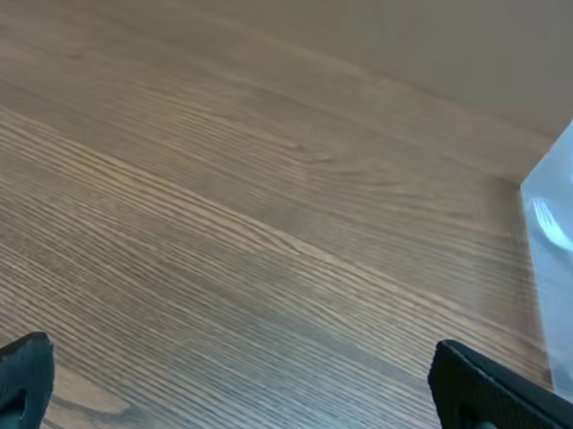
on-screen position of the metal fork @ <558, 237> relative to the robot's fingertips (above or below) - above
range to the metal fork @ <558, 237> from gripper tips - 13.3 in
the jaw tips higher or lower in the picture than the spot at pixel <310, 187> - lower
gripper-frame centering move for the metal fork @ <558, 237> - right 10.1 in / down 3.2 in
